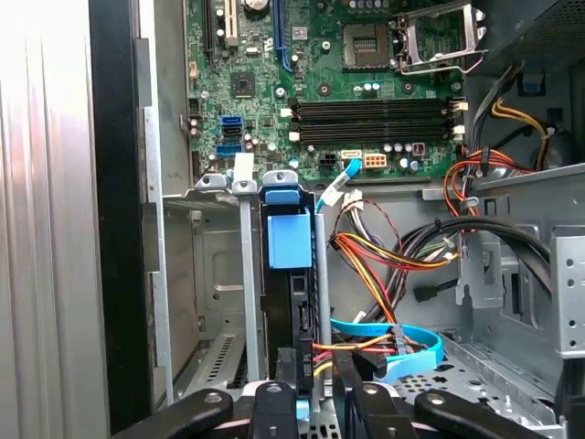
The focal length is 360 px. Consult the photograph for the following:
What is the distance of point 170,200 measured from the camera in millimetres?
191

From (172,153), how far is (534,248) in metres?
0.256

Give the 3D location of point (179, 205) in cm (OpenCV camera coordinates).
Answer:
(-7.7, -1.3, 24.8)

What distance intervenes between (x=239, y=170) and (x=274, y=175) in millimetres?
88

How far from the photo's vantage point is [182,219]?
285mm

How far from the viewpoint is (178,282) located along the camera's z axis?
10.74 inches

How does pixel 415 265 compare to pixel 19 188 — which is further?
pixel 19 188

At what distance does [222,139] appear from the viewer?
316mm

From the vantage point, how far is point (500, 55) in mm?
291

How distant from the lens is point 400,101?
1.032 ft

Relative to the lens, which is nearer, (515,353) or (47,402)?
(515,353)

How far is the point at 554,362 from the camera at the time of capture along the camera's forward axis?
22.9 centimetres

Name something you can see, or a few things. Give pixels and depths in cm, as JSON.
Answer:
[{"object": "disk", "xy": [294, 310], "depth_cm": 18.2}]

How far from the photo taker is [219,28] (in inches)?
12.33

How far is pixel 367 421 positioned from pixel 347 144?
10.18 inches

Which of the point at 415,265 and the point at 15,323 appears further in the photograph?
the point at 15,323

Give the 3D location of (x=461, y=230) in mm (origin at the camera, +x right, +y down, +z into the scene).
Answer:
(131, 5, 280)

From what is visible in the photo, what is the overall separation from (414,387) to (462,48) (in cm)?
27.6
